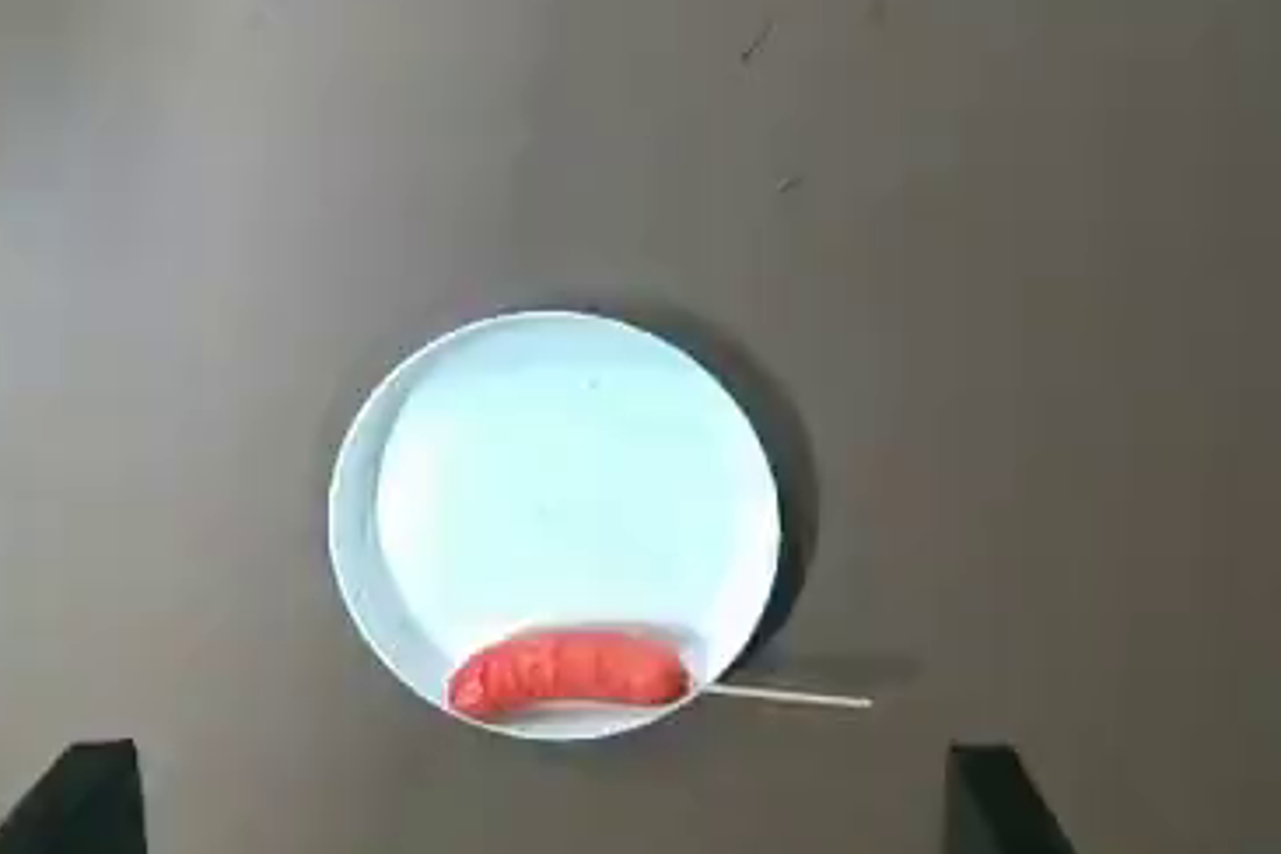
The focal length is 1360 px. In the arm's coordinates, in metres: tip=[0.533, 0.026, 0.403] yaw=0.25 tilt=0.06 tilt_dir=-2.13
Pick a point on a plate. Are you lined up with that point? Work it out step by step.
Plate: at (547, 470)
Going straight down, the gripper lands at: (651, 265)
Gap right in the image ≈ -0.043 m
Gap up in the image ≈ -0.085 m
Image right, in the arm's axes = (cos(yaw), sin(yaw)) = (cos(0.25), sin(0.25)) = (0.969, 0.247)
Image up, in the arm's axes = (-sin(yaw), cos(yaw)) = (-0.247, 0.969)
Move = gap right · image right + gap up · image up = -0.043 · (0.969, 0.247) + (-0.085) · (-0.247, 0.969) = (-0.021, -0.093) m
Target = tip + move = (0.533, 0.026) + (-0.021, -0.093) = (0.512, -0.067) m
Length of the move = √((-0.021)² + (-0.093)²) = 0.095 m
Lined up (within 0.02 m)? 0.095 ≥ 0.02, so no
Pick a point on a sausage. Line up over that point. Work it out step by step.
Sausage: at (596, 663)
Going straight down, the gripper lands at: (651, 265)
Gap right in the image ≈ -0.022 m
Gap up in the image ≈ -0.160 m
Image right, in the arm's axes = (cos(yaw), sin(yaw)) = (cos(0.25), sin(0.25)) = (0.969, 0.247)
Image up, in the arm's axes = (-sin(yaw), cos(yaw)) = (-0.247, 0.969)
Move = gap right · image right + gap up · image up = -0.022 · (0.969, 0.247) + (-0.160) · (-0.247, 0.969) = (0.018, -0.160) m
Target = tip + move = (0.533, 0.026) + (0.018, -0.160) = (0.551, -0.134) m
Length of the move = √(0.018² + (-0.160)²) = 0.161 m
Lined up already (within 0.02 m)? 0.161 ≥ 0.02, so no
